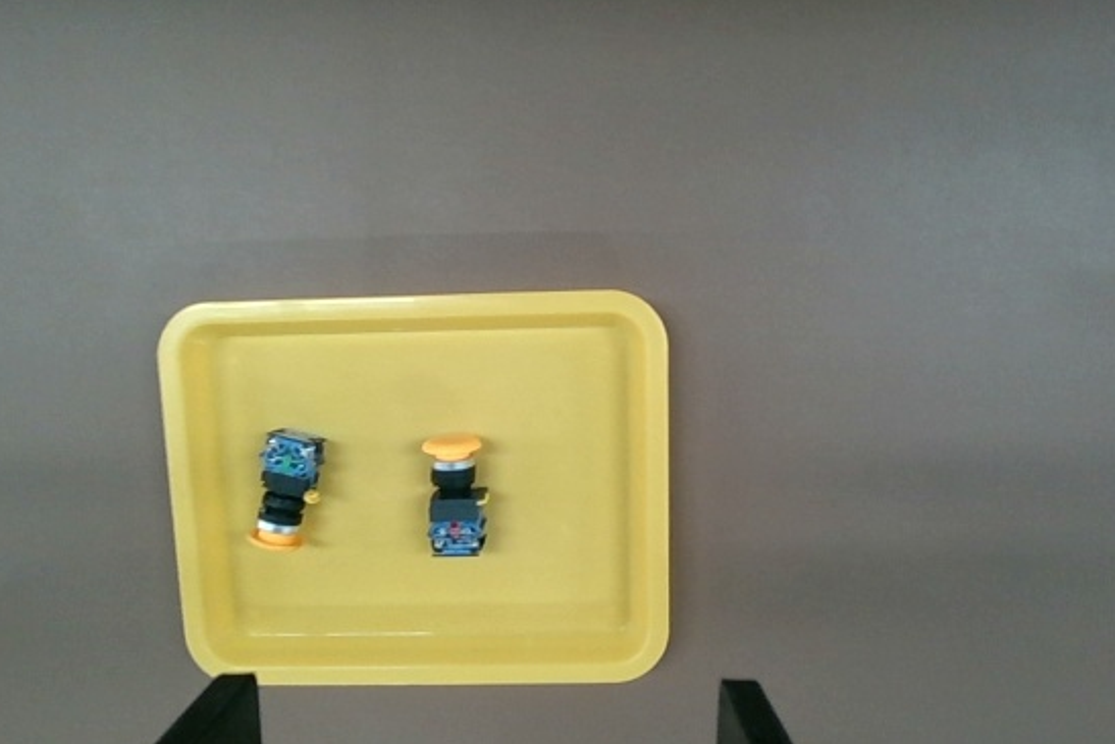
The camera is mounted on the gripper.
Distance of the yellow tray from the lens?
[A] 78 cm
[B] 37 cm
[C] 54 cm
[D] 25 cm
[C]
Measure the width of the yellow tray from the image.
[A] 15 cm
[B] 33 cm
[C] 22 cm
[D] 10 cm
[B]
